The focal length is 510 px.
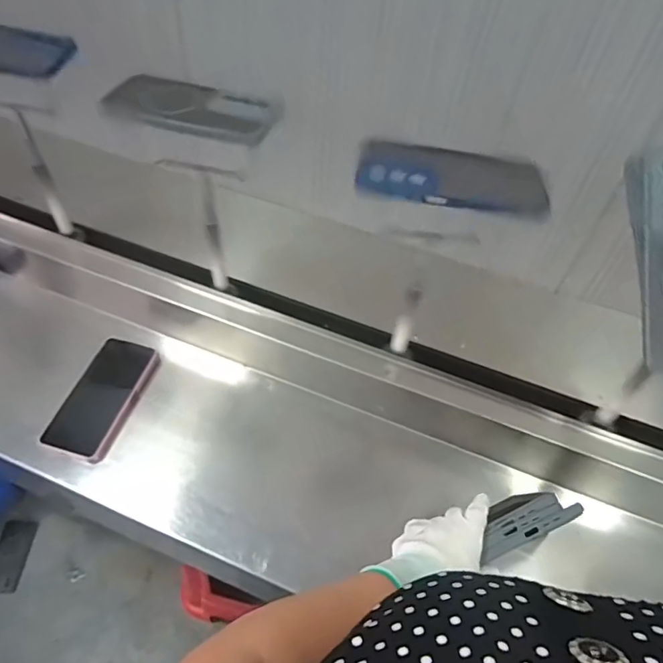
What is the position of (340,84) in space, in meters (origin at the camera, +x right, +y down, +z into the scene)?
(0.012, -0.321, 0.665)

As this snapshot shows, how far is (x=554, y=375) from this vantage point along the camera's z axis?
771 mm

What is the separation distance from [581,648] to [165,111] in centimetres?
52.4

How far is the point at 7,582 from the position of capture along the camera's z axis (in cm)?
120.9

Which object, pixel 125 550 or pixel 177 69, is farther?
pixel 125 550

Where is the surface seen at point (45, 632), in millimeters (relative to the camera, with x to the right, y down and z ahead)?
(-657, 691, 1173)

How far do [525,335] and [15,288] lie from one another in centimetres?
80.5

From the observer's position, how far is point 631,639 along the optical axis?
0.26 metres

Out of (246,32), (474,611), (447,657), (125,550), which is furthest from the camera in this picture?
(125,550)

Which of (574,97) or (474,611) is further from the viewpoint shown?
(574,97)

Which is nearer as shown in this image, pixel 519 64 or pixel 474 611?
pixel 474 611

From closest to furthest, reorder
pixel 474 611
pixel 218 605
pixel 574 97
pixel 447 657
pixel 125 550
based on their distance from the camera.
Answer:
pixel 447 657, pixel 474 611, pixel 574 97, pixel 218 605, pixel 125 550

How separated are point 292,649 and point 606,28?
624mm

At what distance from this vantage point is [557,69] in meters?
0.56

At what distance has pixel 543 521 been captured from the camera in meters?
0.53

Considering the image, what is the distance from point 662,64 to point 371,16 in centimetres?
31.5

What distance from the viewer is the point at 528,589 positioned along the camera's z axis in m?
0.29

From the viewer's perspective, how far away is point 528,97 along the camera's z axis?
596mm

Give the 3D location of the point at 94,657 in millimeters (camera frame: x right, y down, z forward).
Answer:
(-533, 733, 1150)

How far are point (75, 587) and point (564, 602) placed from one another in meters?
1.29

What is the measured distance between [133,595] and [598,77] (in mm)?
1352

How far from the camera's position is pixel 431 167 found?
1.439ft

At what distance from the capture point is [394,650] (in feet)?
0.81
